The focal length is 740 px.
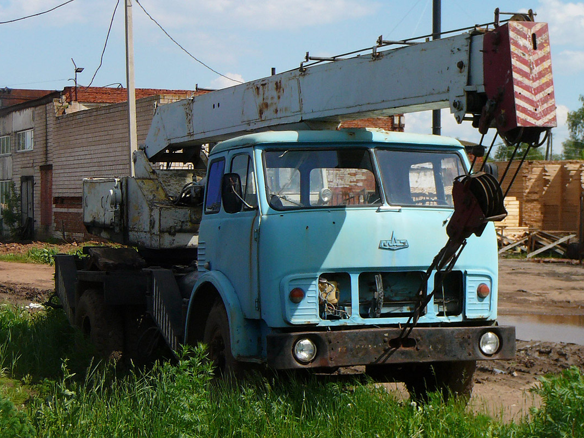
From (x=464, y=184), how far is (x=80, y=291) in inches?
218

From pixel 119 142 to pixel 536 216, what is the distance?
14.9m

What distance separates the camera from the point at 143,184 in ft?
29.2

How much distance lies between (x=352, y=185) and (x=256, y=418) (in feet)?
6.26

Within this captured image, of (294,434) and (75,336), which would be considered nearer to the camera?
(294,434)

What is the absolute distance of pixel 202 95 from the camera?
329 inches

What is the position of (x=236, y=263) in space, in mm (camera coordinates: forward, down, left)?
(5895, 348, 437)

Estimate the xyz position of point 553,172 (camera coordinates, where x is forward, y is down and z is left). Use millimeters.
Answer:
(27313, -1706, -9647)

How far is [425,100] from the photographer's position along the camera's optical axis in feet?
18.1

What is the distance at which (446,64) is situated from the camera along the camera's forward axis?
5.33 metres

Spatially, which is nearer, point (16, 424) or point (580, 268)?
point (16, 424)

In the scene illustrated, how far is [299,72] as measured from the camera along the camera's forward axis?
689cm

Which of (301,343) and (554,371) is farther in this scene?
(554,371)

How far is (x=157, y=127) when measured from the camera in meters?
9.36

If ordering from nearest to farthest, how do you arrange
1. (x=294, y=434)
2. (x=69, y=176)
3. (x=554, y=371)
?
(x=294, y=434) < (x=554, y=371) < (x=69, y=176)

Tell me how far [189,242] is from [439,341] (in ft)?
12.4

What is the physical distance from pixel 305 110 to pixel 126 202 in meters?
3.33

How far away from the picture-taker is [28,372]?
26.0 ft

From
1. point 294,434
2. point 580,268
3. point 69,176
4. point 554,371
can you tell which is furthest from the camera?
point 69,176

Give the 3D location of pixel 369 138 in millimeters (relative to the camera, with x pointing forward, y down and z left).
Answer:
(5916, -638, -614)

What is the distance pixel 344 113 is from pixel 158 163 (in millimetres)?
4078

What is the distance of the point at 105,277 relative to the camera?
7.99m

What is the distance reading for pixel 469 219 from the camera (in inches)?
199
